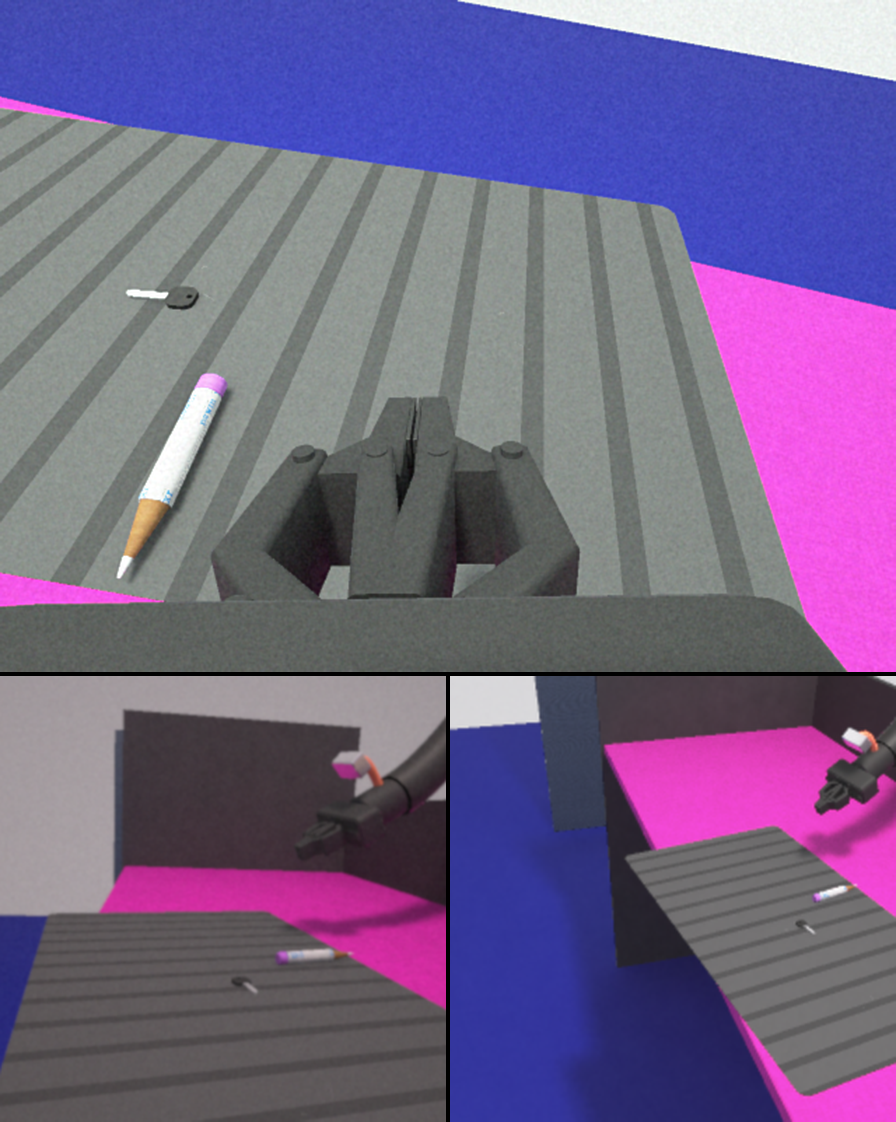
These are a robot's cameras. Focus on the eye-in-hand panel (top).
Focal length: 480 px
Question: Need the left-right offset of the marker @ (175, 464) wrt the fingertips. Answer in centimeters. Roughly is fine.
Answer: left by 12

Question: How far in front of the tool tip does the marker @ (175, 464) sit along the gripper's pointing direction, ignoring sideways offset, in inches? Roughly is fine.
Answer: 3

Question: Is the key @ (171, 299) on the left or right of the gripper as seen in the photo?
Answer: left

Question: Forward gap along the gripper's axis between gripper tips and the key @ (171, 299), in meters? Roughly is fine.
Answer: 0.19

